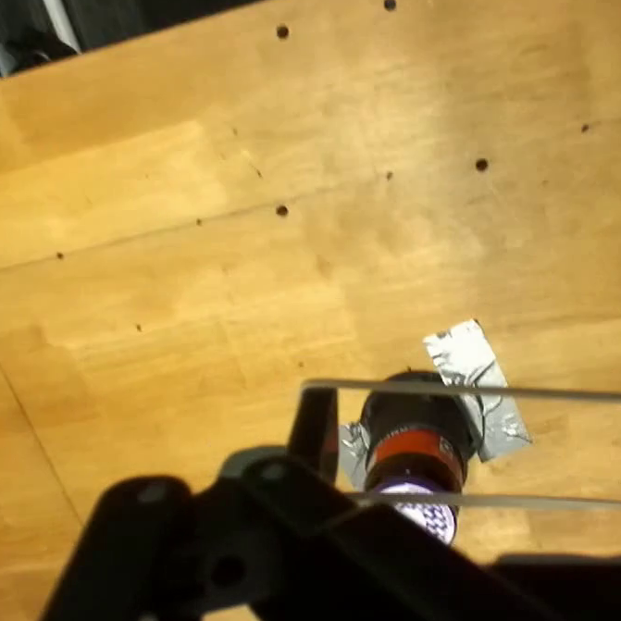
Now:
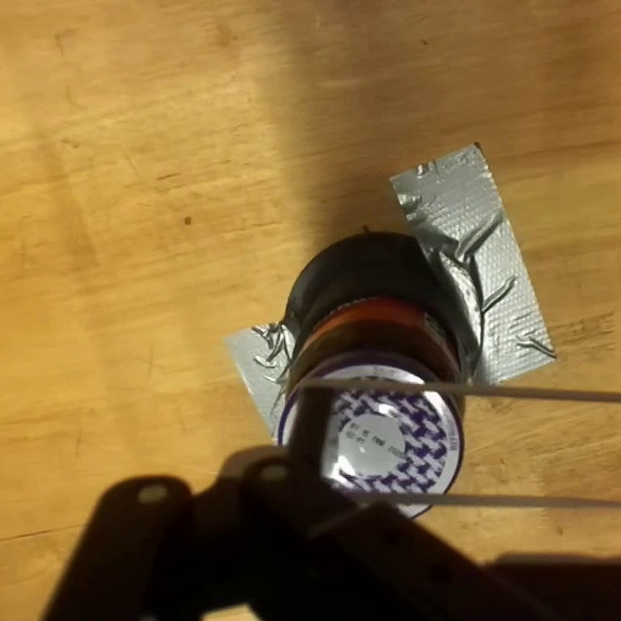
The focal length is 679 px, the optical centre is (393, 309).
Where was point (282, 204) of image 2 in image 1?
[358, 354]
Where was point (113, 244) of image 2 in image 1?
[256, 378]
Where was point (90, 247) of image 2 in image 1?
[243, 379]
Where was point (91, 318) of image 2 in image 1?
[243, 419]
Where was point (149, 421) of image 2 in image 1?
hidden
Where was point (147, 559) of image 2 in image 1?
on the gripper
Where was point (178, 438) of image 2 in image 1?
hidden
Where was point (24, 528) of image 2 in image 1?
hidden
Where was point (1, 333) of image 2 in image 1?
[190, 427]
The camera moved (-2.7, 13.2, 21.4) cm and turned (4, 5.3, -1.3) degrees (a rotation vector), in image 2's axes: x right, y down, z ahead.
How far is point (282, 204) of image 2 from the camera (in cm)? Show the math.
In image 1: (358, 354)
Lens distortion: small
Without the rotation = (358, 354) rotated by (-4, -5.3, 1.3) degrees = (292, 401)
Parallax in y = 401 - 204 = 197 px
Pixels from centre = 401 - 309 = 92 px
Depth = (focal length · move down - pixels from centre · move ahead) / parallax = (679 · 13.2 - 92 · 21.4) / 197 = (8962.8 - 1968.8) / 197 = 6994 / 197 = 35.5 cm
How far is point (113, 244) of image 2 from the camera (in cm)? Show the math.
In image 1: (256, 378)
Lens distortion: small
Without the rotation = (256, 378) rotated by (-4, -5.3, 1.3) degrees = (185, 425)
Parallax in y = 425 - 244 = 181 px
Pixels from centre = 425 - 309 = 116 px
Depth = (focal length · move down - pixels from centre · move ahead) / parallax = (679 · 13.2 - 116 · 21.4) / 181 = (8962.8 - 2482.4) / 181 = 6480.4 / 181 = 35.8 cm
